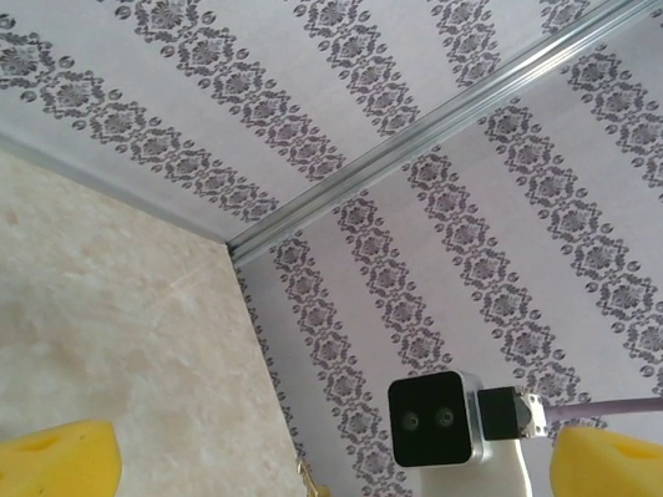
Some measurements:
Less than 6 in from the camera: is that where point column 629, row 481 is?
Yes
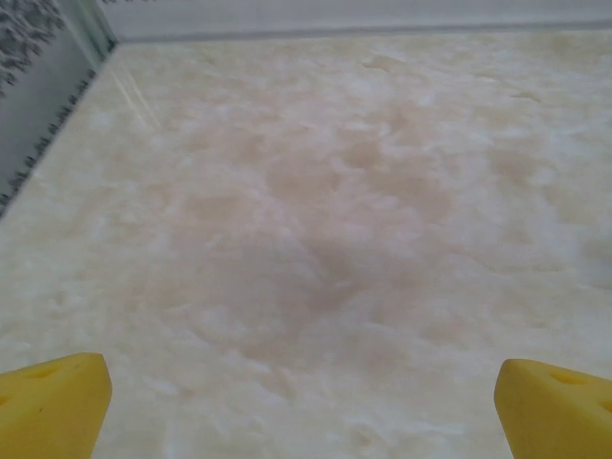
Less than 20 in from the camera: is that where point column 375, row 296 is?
Yes
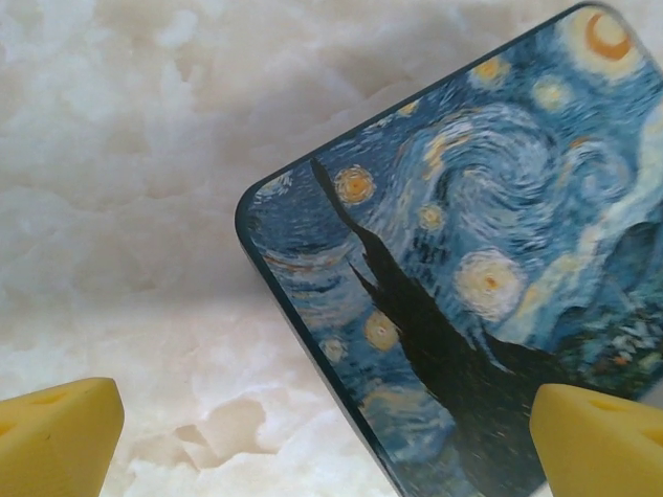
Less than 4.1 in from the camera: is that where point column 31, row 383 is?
No
